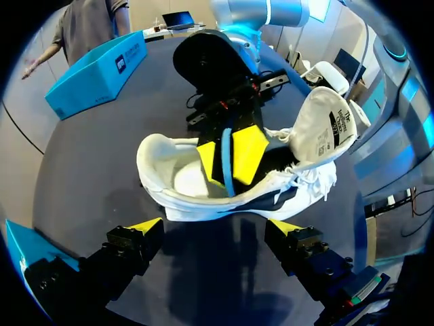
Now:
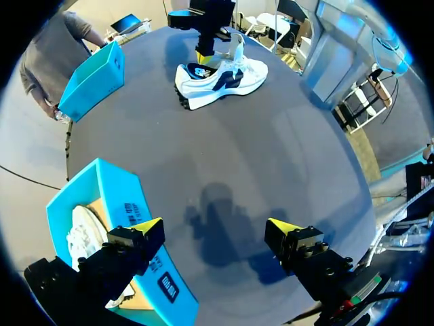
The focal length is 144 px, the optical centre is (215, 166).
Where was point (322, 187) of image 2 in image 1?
out of view
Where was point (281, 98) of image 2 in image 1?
[326, 232]
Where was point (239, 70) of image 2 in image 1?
[293, 187]
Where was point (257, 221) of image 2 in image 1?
out of view
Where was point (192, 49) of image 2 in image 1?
hidden
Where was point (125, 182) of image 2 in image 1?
hidden
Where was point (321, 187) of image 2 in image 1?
out of view
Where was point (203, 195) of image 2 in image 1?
out of view
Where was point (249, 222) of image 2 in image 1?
out of view
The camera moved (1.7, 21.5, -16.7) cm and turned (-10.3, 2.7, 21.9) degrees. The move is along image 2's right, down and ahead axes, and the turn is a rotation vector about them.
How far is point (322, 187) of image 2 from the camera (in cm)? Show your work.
Same point in image 1: out of view, so can't triangulate
Depth by eye ≈ 29.8 cm
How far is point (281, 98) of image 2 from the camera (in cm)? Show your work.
Same point in image 1: (326, 232)
Lens distortion: too large to triangulate
Depth by eye ≈ 37.4 cm
